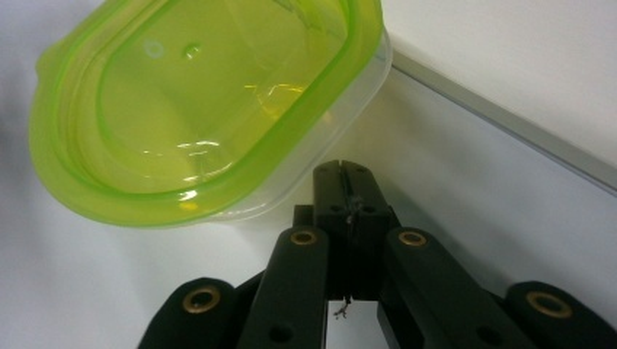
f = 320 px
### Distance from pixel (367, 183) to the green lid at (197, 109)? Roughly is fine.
11 centimeters

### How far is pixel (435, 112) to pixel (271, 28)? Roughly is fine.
10 centimeters

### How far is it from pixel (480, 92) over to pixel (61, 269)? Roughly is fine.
19 centimeters

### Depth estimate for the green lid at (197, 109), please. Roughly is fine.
17 centimeters

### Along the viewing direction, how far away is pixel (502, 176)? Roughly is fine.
11 centimeters

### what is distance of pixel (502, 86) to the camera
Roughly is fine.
11 centimeters

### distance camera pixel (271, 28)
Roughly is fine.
18 centimeters

